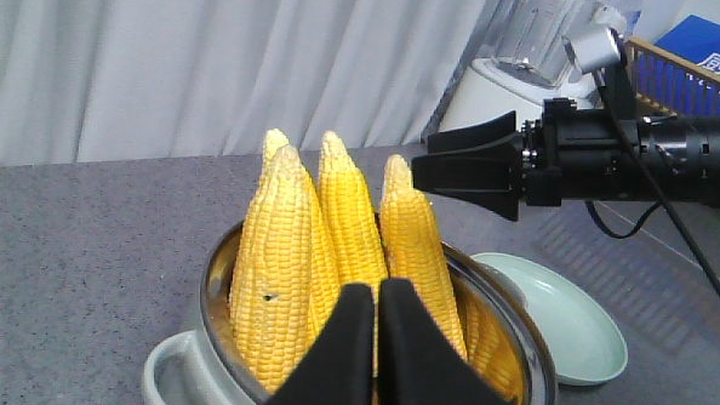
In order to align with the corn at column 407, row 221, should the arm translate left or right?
right
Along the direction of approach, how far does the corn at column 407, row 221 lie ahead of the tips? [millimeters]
292
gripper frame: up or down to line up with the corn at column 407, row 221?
down
